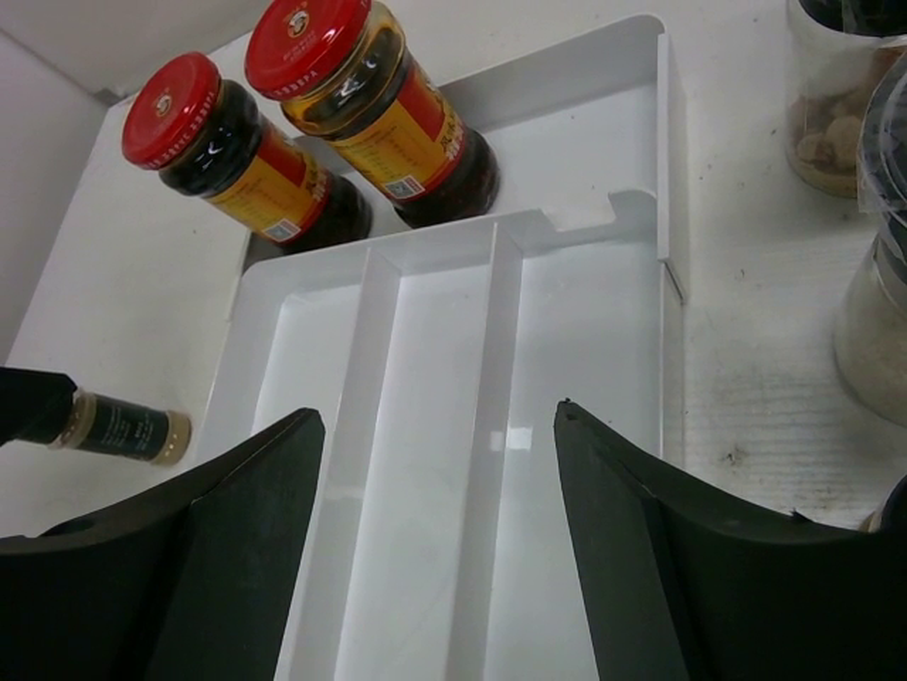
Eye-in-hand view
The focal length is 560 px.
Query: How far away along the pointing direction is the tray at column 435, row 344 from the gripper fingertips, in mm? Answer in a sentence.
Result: The fingertips would come level with the tray at column 435, row 344 after a forward move of 117 millimeters.
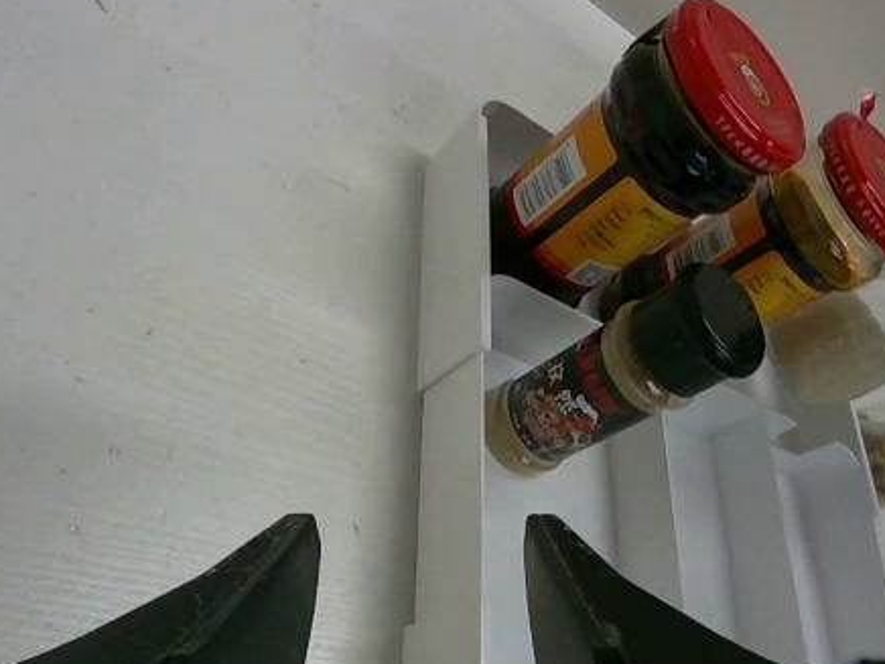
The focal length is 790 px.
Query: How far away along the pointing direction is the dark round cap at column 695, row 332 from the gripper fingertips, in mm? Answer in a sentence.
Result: The fingertips would come level with the dark round cap at column 695, row 332 after a forward move of 97 millimeters.
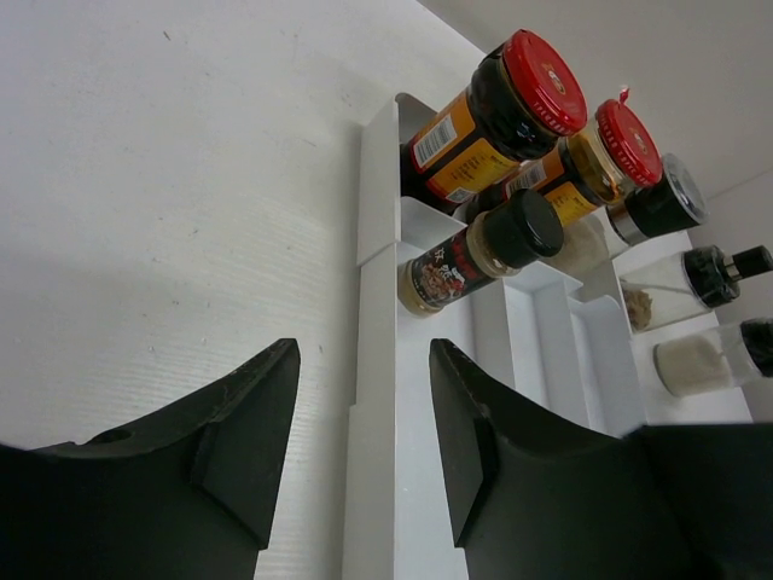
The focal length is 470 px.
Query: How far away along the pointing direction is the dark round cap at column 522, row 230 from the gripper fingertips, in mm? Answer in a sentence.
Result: The fingertips would come level with the dark round cap at column 522, row 230 after a forward move of 96 millimeters.
